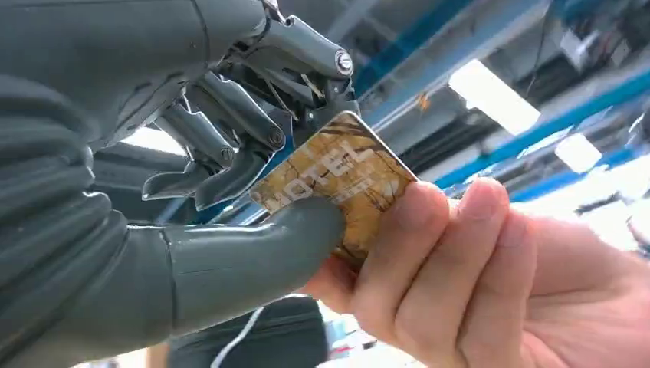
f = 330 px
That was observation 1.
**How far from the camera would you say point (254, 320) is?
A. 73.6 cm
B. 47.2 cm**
B

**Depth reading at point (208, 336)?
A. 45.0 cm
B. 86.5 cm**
A

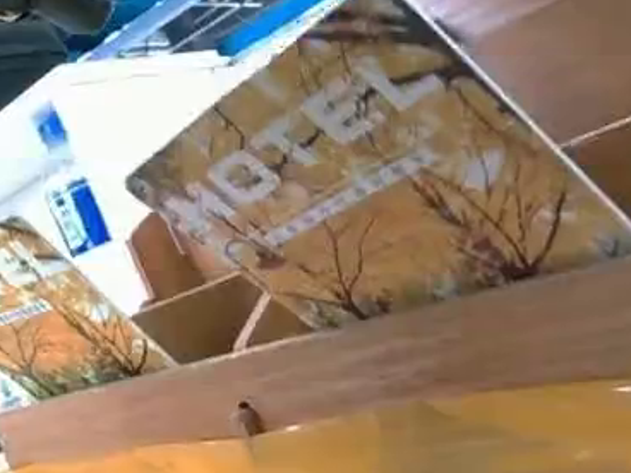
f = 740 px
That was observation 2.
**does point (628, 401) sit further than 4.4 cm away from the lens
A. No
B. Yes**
B

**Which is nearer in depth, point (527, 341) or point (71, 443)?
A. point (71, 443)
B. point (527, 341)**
B

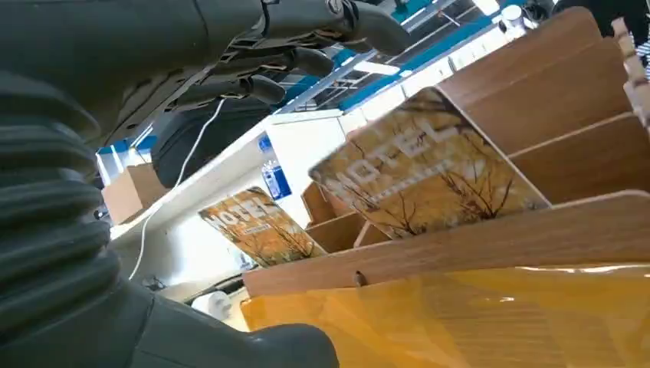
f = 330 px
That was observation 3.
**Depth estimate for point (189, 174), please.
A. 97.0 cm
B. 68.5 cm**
B

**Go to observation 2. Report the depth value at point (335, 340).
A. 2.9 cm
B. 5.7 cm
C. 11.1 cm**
C

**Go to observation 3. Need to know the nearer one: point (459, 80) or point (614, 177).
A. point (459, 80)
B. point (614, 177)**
B

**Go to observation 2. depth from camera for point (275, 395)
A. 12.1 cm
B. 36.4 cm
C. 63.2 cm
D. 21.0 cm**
A

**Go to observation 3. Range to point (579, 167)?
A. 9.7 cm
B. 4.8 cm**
A

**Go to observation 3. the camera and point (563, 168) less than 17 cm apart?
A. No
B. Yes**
B

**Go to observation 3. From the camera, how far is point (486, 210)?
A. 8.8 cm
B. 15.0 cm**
A

